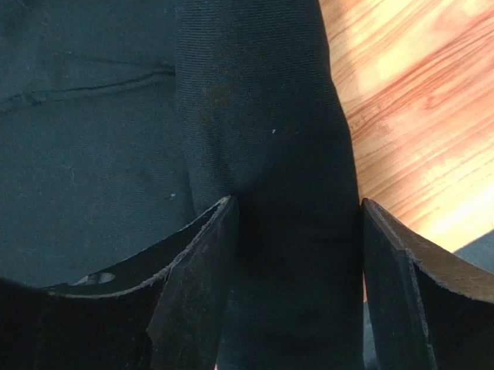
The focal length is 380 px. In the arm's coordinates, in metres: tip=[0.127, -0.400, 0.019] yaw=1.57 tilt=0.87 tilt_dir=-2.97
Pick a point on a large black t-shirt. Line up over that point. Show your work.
Large black t-shirt: pixel (129, 97)
Going straight down, the gripper lands at: (298, 210)
Error right in the picture: about -0.076 m
Error up in the picture: about 0.046 m
Picture right, in the arm's axes = (cos(yaw), sin(yaw)) = (cos(1.57), sin(1.57)) = (0.001, 1.000)
Picture up, in the arm's axes = (-sin(yaw), cos(yaw)) = (-1.000, 0.001)
Move = error right * picture right + error up * picture up = -0.076 * (0.001, 1.000) + 0.046 * (-1.000, 0.001) = (-0.046, -0.076) m
New position = tip + move = (0.127, -0.400) + (-0.046, -0.076) = (0.081, -0.476) m
Length of the move = sqrt((-0.046)^2 + (-0.076)^2) = 0.089 m
Lined up already (within 0.02 m)? 0.089 >= 0.02, so no
